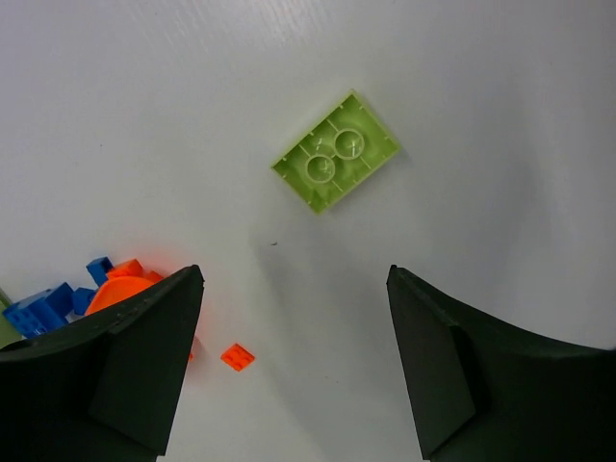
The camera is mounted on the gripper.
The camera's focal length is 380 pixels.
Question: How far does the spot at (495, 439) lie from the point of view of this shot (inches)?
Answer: 2.8 in

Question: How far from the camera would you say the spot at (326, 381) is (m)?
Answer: 0.245 m

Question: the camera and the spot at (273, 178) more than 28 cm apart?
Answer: no

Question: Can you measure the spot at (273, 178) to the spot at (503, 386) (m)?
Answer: 0.144 m

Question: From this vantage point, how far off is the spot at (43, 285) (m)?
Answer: 0.233 m

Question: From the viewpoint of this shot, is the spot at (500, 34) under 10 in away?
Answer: yes

